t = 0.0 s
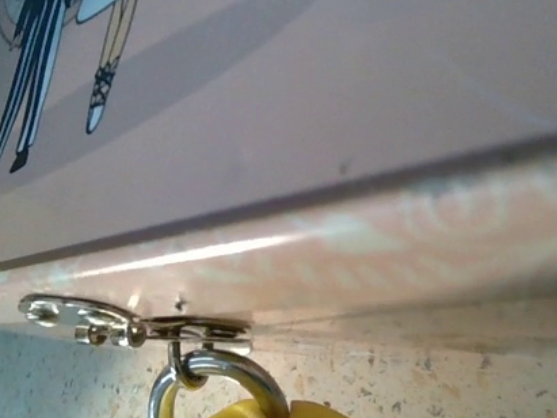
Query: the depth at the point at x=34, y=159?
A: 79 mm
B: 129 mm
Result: A
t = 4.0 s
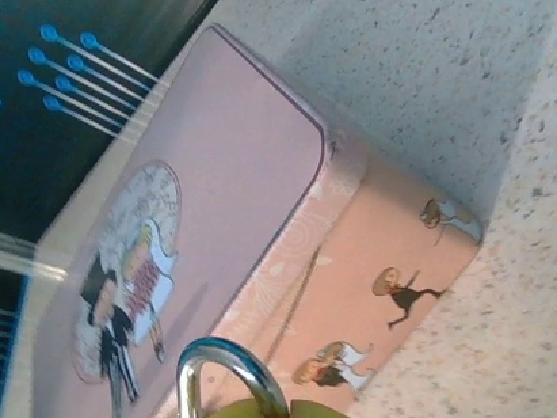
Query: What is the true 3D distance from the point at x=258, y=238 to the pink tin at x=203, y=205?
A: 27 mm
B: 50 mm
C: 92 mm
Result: B
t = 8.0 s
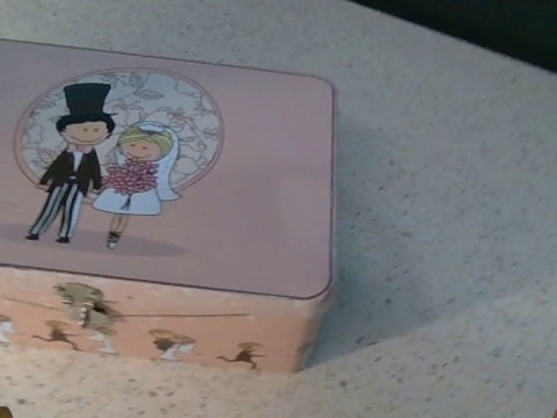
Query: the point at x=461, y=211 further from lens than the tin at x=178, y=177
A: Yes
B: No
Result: A
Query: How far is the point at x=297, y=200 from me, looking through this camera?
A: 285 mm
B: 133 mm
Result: A
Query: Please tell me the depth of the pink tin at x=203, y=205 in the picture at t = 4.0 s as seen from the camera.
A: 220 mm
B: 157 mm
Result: A
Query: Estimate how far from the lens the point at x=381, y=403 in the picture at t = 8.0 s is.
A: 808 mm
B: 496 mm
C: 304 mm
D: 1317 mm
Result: C
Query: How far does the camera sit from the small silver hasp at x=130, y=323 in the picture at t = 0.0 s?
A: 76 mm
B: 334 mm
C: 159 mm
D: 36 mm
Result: A
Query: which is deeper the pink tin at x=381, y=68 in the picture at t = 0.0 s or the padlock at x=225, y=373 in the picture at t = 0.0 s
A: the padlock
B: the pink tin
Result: A
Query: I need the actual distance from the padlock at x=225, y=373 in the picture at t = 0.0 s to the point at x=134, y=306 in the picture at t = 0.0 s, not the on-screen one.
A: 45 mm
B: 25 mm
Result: B
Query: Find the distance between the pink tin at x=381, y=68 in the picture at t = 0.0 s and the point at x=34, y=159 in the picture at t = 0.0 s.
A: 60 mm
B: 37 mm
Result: A
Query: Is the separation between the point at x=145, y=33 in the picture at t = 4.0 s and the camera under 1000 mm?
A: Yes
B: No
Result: A
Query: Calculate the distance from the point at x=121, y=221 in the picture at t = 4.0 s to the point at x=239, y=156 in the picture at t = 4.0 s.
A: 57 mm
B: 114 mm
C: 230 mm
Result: B
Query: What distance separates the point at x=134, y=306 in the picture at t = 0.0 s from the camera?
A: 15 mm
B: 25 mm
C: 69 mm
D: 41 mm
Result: C
